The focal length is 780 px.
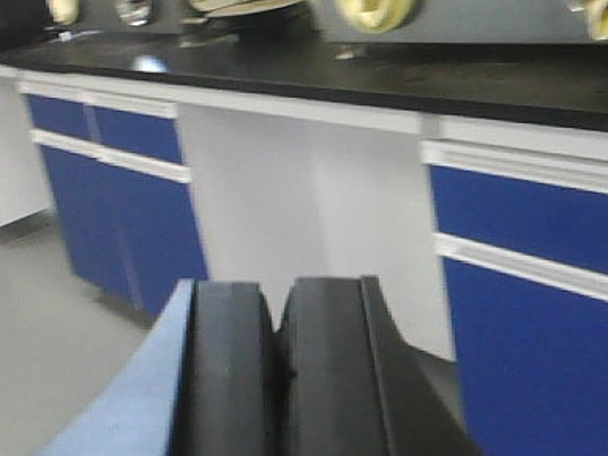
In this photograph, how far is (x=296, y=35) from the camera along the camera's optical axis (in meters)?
1.614

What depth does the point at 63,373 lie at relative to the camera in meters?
2.027

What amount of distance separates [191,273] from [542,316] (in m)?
0.923

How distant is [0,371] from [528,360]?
4.829ft

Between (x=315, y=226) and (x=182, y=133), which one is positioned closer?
(x=182, y=133)

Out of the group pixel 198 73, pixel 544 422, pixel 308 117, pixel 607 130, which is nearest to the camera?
pixel 607 130

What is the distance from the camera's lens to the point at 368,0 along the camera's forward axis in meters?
1.204

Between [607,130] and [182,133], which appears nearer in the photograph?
[607,130]

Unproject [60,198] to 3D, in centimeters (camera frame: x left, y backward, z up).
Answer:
(69.5, -222.4, 8.5)

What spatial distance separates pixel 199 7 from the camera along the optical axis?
1.771 meters

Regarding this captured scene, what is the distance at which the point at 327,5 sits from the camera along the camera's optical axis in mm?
1280

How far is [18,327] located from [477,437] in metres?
1.506

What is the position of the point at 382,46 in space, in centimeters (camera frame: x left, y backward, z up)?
(-14.0, -135.4, 31.9)

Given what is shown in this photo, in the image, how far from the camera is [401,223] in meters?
1.739

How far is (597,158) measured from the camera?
888 millimetres

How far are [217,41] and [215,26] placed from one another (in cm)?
4.1

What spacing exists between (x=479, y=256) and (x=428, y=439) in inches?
40.65

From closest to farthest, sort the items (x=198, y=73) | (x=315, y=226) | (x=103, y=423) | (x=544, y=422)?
1. (x=103, y=423)
2. (x=544, y=422)
3. (x=198, y=73)
4. (x=315, y=226)

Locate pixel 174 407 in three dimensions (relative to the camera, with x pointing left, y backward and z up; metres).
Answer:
(0.015, -0.092, -0.020)

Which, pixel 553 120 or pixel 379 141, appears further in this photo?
pixel 379 141

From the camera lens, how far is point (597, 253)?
95.5cm

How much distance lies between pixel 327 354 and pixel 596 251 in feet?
3.013

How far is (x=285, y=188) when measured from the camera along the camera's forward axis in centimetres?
181.8
